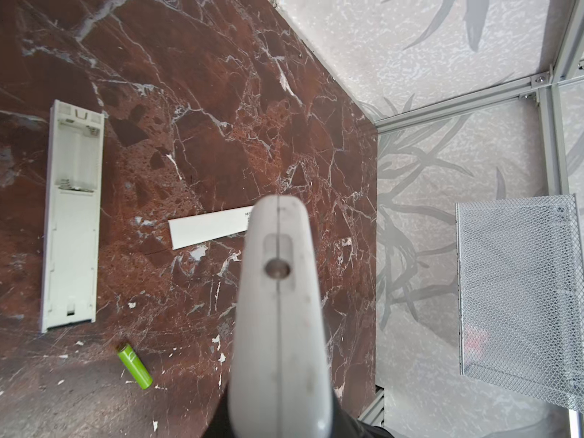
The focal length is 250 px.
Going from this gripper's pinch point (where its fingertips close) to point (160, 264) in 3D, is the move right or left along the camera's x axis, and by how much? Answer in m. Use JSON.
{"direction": "left", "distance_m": 0.127}

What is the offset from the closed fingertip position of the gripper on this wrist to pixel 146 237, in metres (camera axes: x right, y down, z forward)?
(-0.135, -0.034, 0.137)

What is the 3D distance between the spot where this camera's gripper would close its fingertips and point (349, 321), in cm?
51.3

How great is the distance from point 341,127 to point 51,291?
54.6 cm

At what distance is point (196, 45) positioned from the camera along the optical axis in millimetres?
279

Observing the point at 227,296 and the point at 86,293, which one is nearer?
the point at 86,293

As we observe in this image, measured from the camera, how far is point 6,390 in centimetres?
15.8

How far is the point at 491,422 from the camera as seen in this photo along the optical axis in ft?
1.872

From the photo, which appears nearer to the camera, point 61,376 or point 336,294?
point 61,376

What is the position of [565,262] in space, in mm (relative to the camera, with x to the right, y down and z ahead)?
(534, 79, 505)

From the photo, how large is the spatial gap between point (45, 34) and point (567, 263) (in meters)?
0.821

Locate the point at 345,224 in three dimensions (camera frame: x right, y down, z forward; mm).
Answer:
(121, 12, 567)

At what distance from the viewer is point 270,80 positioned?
0.379 meters

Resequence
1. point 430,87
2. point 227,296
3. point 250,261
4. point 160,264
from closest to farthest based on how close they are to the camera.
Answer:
1. point 250,261
2. point 160,264
3. point 227,296
4. point 430,87

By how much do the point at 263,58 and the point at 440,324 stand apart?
27.52 inches

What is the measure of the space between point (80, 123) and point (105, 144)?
31 mm

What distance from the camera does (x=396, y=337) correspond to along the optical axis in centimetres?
70.7

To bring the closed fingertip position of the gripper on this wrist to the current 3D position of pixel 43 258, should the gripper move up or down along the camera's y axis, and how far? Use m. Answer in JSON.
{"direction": "up", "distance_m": 0.023}

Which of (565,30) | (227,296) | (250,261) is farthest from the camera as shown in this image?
(565,30)

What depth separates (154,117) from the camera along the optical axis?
240 mm

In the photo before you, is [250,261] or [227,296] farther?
[227,296]

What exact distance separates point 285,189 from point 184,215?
0.178 metres

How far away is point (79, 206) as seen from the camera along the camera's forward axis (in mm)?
175

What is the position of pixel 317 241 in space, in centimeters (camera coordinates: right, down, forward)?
(4.6, 3.9, 46.7)

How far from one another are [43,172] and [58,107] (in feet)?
0.155

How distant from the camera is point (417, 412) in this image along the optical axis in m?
0.655

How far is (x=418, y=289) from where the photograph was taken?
27.15 inches
